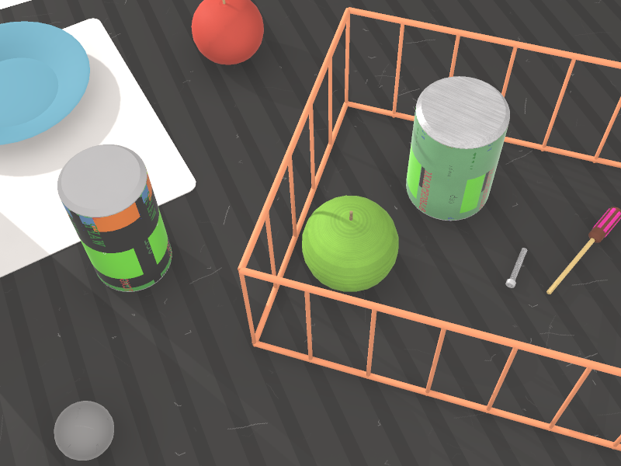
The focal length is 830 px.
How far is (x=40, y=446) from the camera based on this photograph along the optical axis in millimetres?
626

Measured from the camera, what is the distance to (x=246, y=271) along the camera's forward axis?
1.841 ft

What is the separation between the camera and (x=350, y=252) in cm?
63.5

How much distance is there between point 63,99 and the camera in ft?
2.610

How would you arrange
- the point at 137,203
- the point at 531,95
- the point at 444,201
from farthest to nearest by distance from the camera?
1. the point at 531,95
2. the point at 444,201
3. the point at 137,203

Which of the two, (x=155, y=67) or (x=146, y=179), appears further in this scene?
(x=155, y=67)

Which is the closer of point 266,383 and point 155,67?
point 266,383

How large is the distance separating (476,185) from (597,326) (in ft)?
0.491

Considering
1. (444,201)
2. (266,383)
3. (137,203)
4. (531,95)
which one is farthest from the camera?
(531,95)

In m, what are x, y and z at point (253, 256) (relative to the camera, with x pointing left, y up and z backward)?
(0.049, -0.020, -0.711)

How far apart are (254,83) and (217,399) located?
32.7 centimetres

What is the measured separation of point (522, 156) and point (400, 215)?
0.132 metres

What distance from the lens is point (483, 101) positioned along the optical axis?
65.4 cm

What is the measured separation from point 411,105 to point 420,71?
0.046 m

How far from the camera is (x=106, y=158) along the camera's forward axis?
0.617 metres

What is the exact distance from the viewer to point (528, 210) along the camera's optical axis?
73.0cm

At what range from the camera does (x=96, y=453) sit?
0.598m

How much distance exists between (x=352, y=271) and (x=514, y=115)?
0.261 metres

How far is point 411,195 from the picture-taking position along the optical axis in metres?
0.728

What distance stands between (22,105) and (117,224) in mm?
266

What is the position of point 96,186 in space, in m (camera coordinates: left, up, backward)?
(0.156, 0.034, -0.604)

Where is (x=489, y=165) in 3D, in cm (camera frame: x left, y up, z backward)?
(-14.4, 5.5, -66.6)

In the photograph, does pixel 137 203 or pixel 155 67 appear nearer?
pixel 137 203
